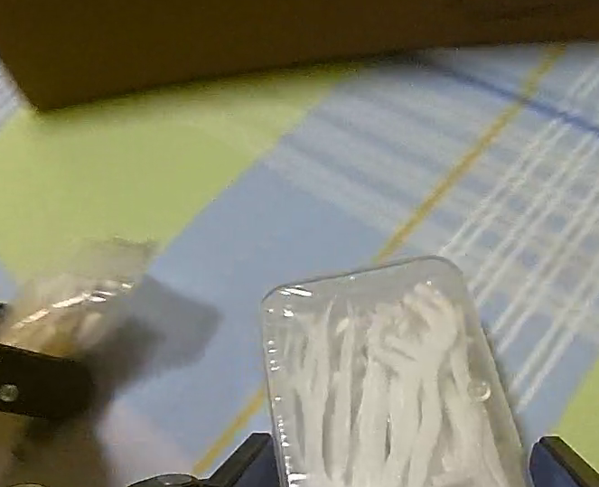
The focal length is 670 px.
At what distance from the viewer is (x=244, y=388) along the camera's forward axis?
0.20 metres

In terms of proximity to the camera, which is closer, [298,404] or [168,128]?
[298,404]

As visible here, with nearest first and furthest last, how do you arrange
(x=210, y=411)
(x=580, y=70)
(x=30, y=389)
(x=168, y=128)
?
(x=30, y=389) < (x=210, y=411) < (x=580, y=70) < (x=168, y=128)

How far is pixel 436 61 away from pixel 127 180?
5.36 inches

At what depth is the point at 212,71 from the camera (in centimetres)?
29.4

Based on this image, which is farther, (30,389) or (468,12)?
(468,12)

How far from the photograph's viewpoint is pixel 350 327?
150 mm

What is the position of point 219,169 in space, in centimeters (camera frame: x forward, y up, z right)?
(26.5, 2.9, -3.2)

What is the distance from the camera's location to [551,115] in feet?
0.78

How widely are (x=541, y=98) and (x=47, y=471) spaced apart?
0.22 metres

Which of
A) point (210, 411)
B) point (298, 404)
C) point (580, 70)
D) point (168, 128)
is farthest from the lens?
point (168, 128)

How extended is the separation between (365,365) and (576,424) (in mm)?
70

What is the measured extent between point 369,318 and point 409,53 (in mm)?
164

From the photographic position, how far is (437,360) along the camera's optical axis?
139 mm

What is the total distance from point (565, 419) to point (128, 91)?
0.784 feet

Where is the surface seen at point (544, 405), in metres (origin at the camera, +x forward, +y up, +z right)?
(0.175, -0.045, 0.067)

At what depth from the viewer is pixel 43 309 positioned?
0.669ft

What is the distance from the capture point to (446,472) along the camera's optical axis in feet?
0.41

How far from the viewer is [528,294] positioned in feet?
0.65

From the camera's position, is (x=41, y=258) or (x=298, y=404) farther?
(x=41, y=258)

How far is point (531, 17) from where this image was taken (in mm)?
249

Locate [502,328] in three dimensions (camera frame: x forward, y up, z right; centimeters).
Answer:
(19.3, -2.5, 6.0)

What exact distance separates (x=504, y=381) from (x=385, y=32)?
15.3cm
